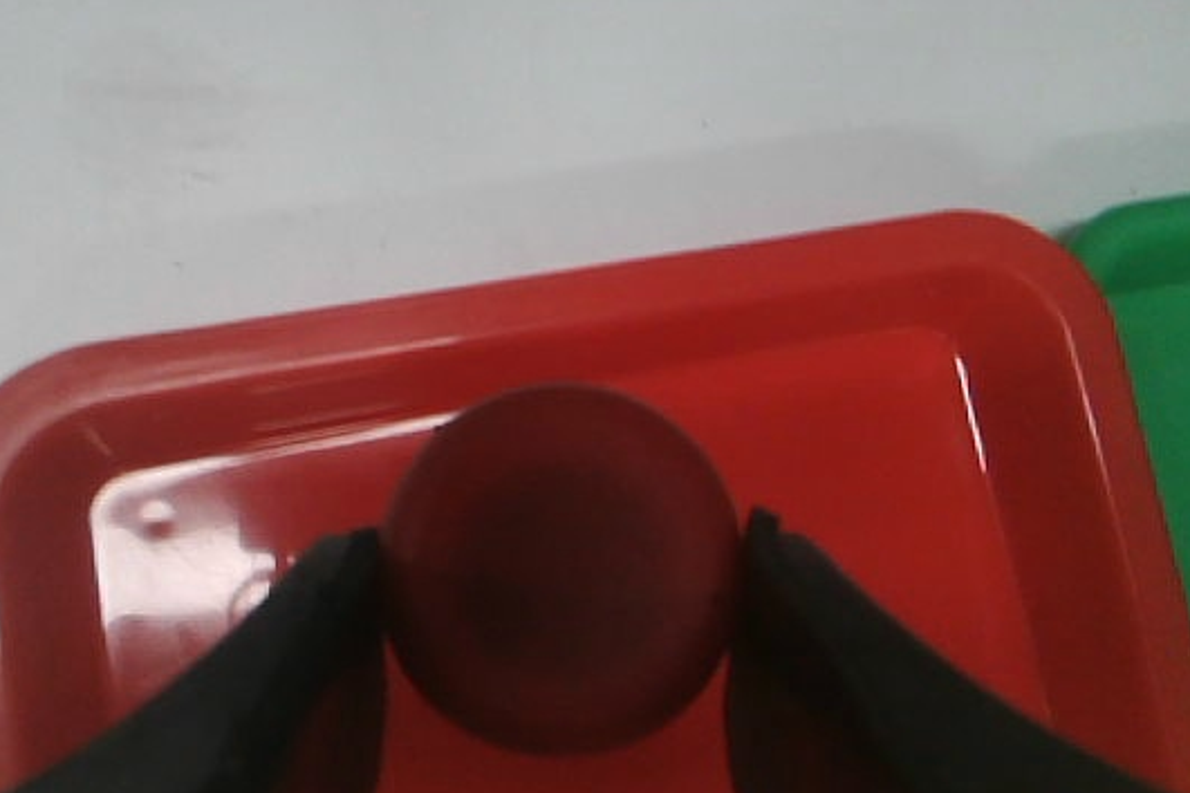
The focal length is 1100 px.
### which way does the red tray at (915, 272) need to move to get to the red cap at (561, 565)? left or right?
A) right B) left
B

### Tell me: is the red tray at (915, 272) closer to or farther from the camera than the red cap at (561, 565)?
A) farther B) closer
A

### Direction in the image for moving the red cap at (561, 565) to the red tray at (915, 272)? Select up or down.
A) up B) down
A

